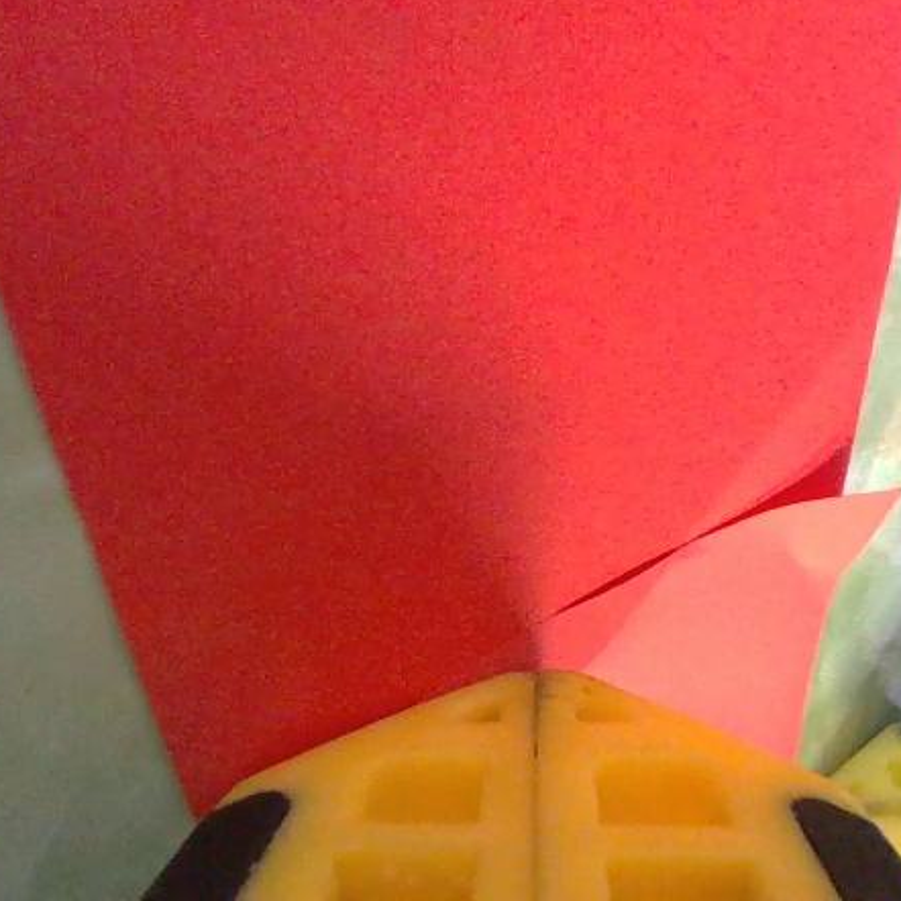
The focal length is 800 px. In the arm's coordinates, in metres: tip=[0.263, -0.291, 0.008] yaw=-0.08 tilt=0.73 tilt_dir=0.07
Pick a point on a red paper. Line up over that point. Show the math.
Red paper: pixel (437, 259)
Where the gripper would land: (535, 661)
Gap right in the image ≈ -0.014 m
Gap up in the image ≈ 0.050 m
Image right, in the arm's axes = (cos(yaw), sin(yaw)) = (cos(-0.08), sin(-0.08)) = (0.997, -0.080)
Image up, in the arm's axes = (-sin(yaw), cos(yaw)) = (0.080, 0.997)
Move = gap right * image right + gap up * image up = -0.014 * (0.997, -0.080) + 0.050 * (0.080, 0.997) = (-0.010, 0.051) m
Goal = tip + move = (0.263, -0.291) + (-0.010, 0.051) = (0.253, -0.240) m
Distance to move = sqrt((-0.010)^2 + 0.051^2) = 0.052 m
Lined up before moving (within 0.02 m)? 0.052 >= 0.02, so no
